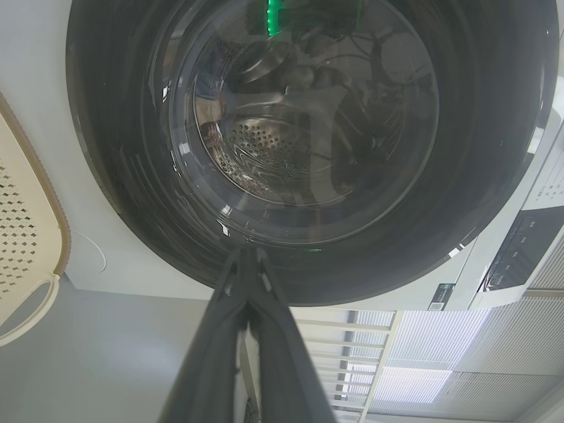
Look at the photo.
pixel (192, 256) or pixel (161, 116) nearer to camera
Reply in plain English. For pixel (192, 256) versus pixel (161, 116), closer to the camera is pixel (161, 116).
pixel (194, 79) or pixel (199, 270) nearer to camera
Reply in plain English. For pixel (194, 79) versus pixel (199, 270), closer to the camera is pixel (194, 79).
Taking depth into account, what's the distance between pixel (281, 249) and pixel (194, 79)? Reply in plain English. The straight-line distance between pixel (281, 249) and pixel (194, 79) is 236 mm.
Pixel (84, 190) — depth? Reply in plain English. In camera coordinates, pixel (84, 190) has a depth of 377 mm.
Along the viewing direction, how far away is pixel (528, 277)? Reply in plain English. From the look of it, pixel (528, 277) is 423 mm from the camera.
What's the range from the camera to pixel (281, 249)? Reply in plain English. The distance between the lens and pixel (281, 249) is 389 mm.
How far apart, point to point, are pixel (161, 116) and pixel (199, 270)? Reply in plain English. The distance from pixel (161, 116) to pixel (199, 270) is 208 mm.
